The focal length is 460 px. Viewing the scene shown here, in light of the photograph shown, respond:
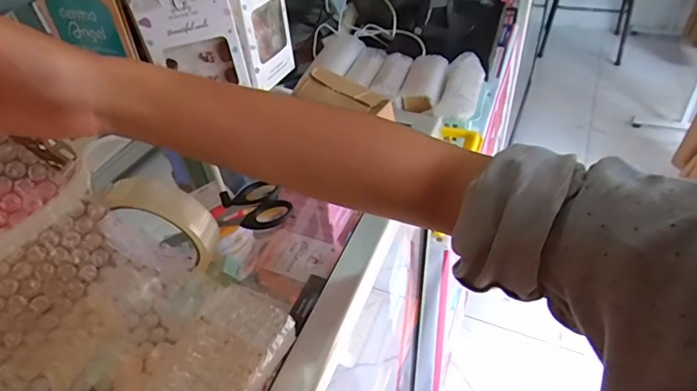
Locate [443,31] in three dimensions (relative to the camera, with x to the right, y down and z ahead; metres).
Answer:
(0.208, -0.362, 1.011)

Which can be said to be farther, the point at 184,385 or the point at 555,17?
the point at 555,17

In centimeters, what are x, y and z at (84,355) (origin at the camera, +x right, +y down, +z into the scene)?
(-17.0, 10.3, 29.7)

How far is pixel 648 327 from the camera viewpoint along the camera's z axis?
0.741 ft

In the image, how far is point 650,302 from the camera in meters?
0.223

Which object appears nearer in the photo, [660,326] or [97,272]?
[660,326]

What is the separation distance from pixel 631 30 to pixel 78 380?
2.762 meters

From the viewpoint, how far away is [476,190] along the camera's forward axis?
26.7 centimetres

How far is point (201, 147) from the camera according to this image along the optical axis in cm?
28.4

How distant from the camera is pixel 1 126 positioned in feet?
0.886

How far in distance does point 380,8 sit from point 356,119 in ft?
3.147

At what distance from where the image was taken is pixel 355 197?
0.308 meters

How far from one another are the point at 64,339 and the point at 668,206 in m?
0.355

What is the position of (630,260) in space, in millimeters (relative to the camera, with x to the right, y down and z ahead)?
(138, 32, 224)

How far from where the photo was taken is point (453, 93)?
773 millimetres

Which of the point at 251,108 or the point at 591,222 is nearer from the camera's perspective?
the point at 591,222

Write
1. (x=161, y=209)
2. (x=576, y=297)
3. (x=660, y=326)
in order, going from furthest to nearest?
(x=161, y=209), (x=576, y=297), (x=660, y=326)

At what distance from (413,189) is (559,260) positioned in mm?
99

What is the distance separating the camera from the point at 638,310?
22.8 cm

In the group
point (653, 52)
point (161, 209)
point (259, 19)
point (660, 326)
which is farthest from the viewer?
point (653, 52)

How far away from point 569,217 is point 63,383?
32.0cm

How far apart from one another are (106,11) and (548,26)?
2.354 meters

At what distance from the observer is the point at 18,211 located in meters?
0.286
